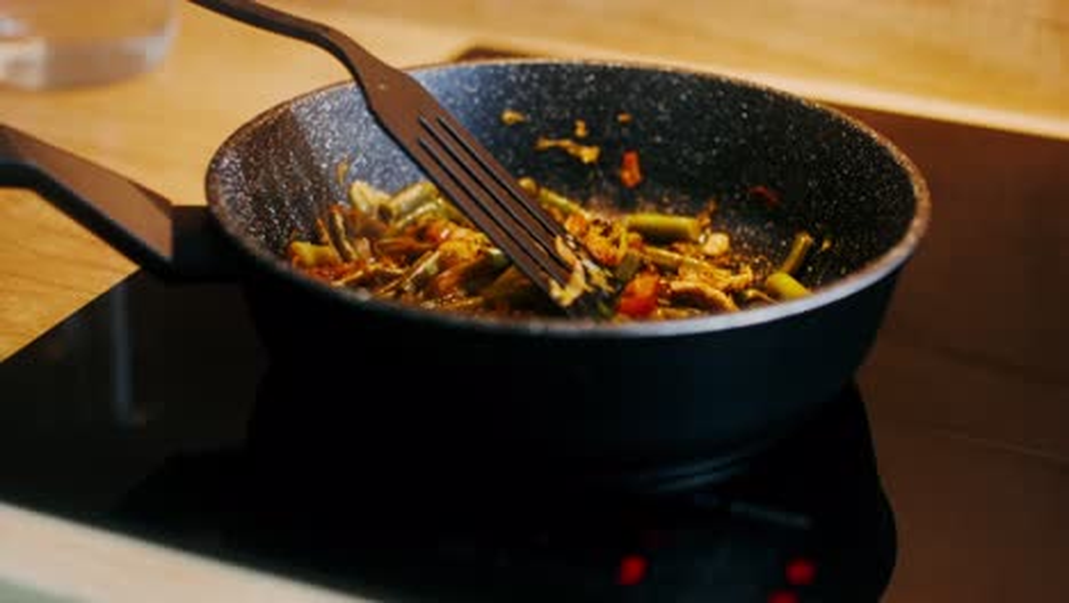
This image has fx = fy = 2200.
Need the green bean at pixel (665,227)'s length. Give it in cm. Reply in plain English.
I'd say 3.1 centimeters.
Need the pan rim's length. Give it in cm. Reply in plain English.
close to 23.7 centimeters
Checking: how far is the pan rim from my camera right now in cm? Reply in plain English.
Close to 68.4 centimeters.
How much is the width of the green bean at pixel (665,227) in cm? Reply in plain English.
About 1.1 centimeters, judging by the image.
